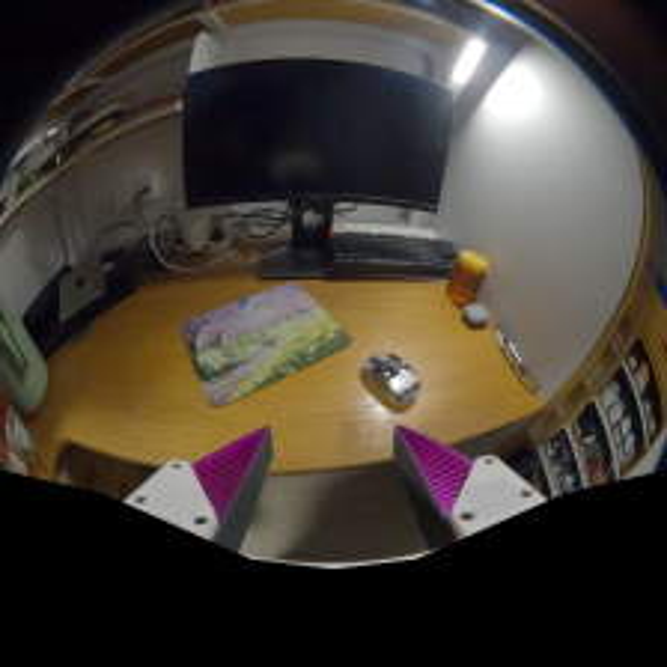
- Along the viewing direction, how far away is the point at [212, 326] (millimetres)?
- 456 mm
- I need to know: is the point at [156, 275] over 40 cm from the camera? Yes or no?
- Yes
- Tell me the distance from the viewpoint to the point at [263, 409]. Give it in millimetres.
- 351 mm
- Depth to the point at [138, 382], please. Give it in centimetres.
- 34.5 cm
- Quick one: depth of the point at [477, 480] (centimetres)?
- 8.3 cm
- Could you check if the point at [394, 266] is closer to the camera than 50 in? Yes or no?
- Yes
